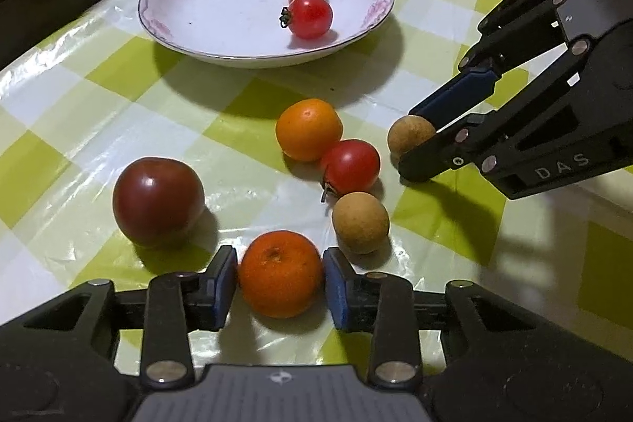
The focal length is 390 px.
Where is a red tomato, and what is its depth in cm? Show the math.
Pixel: (307, 15)
Edge pixels: (289, 3), (328, 29)
Apparent span = sqrt((328 - 289)^2 + (29 - 3)^2) = 47 px
True span: about 3.0 cm
Distance = focal length * true span / apparent span = 390 * 3.0 / 47 = 24.9 cm
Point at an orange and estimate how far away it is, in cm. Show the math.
Pixel: (281, 270)
Edge pixels: (262, 314), (299, 234)
Apparent span = sqrt((299 - 262)^2 + (314 - 234)^2) = 88 px
True span: about 3.3 cm
Distance = focal length * true span / apparent span = 390 * 3.3 / 88 = 14.6 cm
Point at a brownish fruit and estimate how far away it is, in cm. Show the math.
Pixel: (159, 195)
Edge pixels: (158, 157), (158, 245)
Apparent span = 245 - 157 = 88 px
True span: about 3.7 cm
Distance = focal length * true span / apparent span = 390 * 3.7 / 88 = 16.4 cm
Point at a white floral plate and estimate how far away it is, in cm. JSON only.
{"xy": [214, 6], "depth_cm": 28.2}
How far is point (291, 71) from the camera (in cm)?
24.3
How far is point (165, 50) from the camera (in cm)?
26.2
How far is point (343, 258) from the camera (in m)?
0.133
